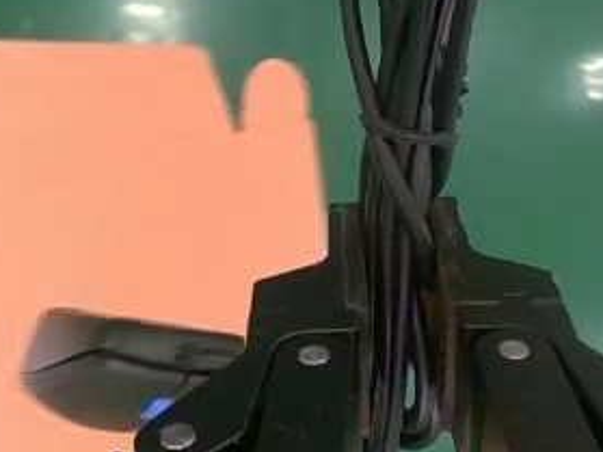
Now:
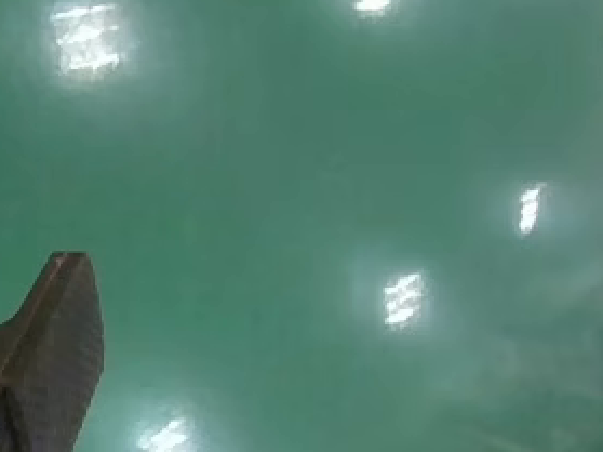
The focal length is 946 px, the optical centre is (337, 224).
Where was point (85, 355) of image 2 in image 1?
on the gripper
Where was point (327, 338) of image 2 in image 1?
out of view
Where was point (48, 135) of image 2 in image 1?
out of view
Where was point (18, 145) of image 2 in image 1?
out of view
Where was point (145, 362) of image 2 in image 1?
out of view
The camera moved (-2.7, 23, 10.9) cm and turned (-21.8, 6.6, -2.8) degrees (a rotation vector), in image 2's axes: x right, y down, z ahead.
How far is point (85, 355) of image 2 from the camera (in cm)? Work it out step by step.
Match in image 1: it moves with the camera, so can't triangulate
Depth: about 13.9 cm
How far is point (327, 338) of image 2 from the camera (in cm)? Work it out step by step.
Match in image 1: out of view, so can't triangulate
Depth: about 70.8 cm
